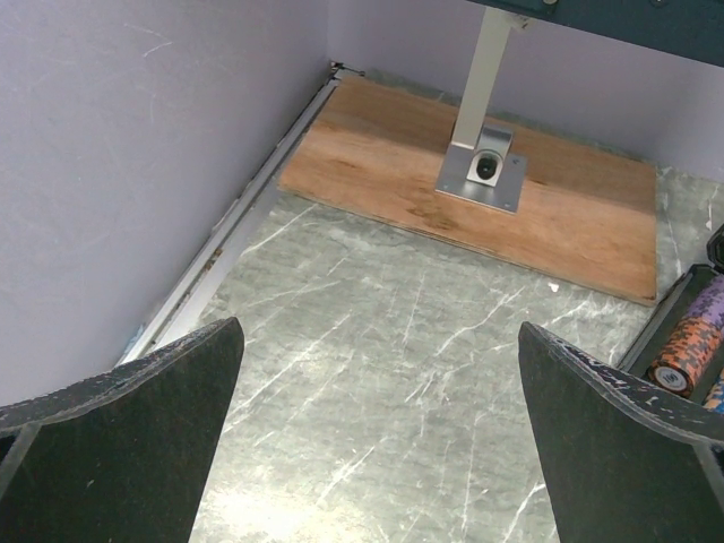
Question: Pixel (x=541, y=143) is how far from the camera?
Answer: 0.629 m.

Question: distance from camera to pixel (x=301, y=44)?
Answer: 0.631 m.

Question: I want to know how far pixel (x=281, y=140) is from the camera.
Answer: 0.644 m.

